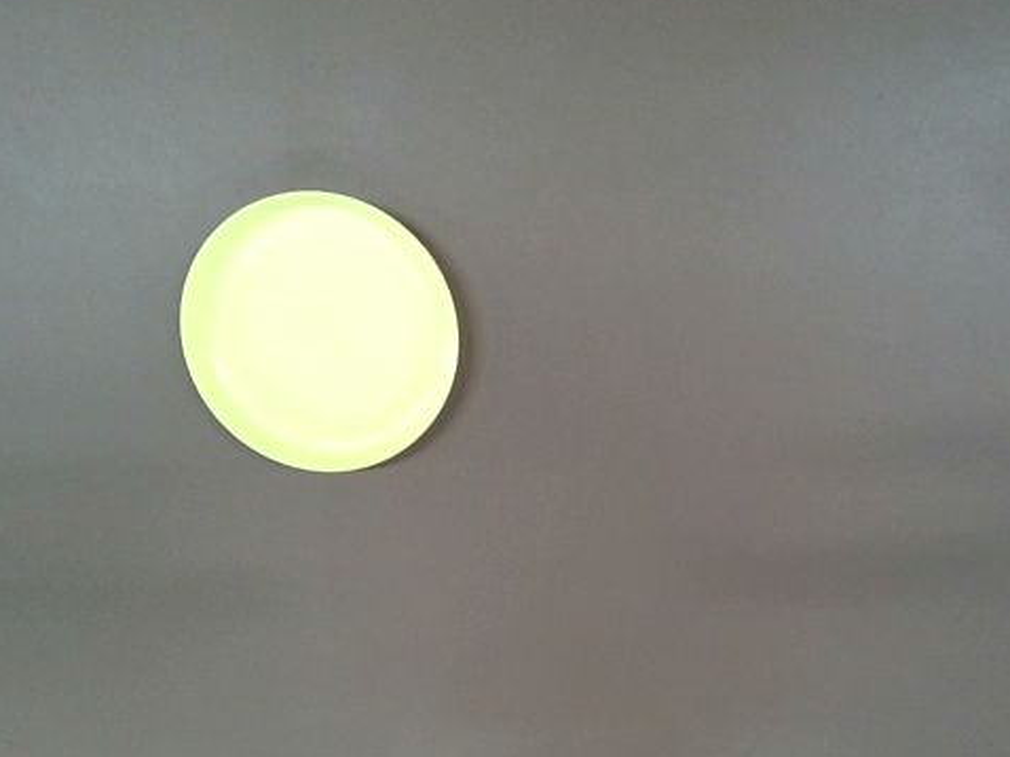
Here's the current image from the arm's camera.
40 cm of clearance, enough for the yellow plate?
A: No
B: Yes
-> B
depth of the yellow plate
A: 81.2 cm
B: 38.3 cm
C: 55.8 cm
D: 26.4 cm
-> C
